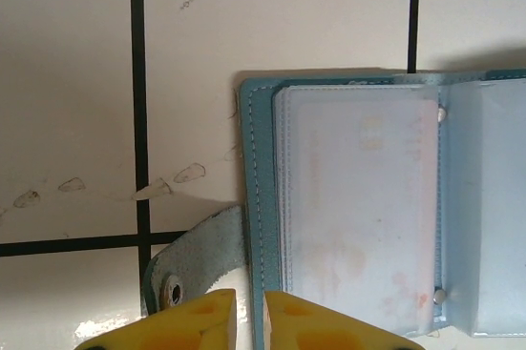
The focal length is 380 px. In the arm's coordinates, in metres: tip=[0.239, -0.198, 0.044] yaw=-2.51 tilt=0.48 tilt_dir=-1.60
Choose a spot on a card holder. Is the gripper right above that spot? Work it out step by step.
Card holder: at (361, 207)
Going straight down, the gripper lands at: (219, 266)
Offset right in the picture ≈ 0.051 m
Offset up in the picture ≈ 0.017 m
Picture right, in the arm's axes = (cos(yaw), sin(yaw)) = (cos(-2.51), sin(-2.51)) = (-0.807, -0.590)
Picture up, in the arm's axes = (-sin(yaw), cos(yaw)) = (0.590, -0.807)
Move = offset right · picture right + offset up · picture up = 0.051 · (-0.807, -0.590) + 0.017 · (0.590, -0.807) = (-0.031, -0.044) m
Goal = tip + move = (0.239, -0.198) + (-0.031, -0.044) = (0.208, -0.242) m
Distance to move = √((-0.031)² + (-0.044)²) = 0.054 m
Lined up (within 0.02 m)? 0.054 ≥ 0.02, so no
